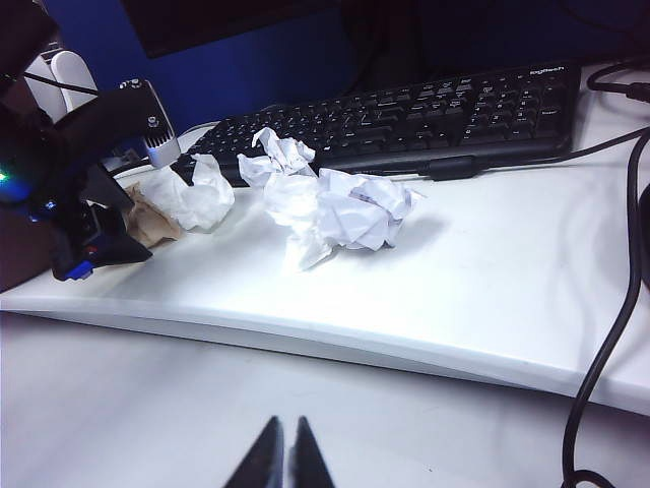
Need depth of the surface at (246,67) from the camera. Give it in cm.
71.1 cm
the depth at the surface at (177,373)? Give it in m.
0.339 m
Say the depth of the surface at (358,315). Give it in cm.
27.0 cm
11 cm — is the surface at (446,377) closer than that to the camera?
Nope
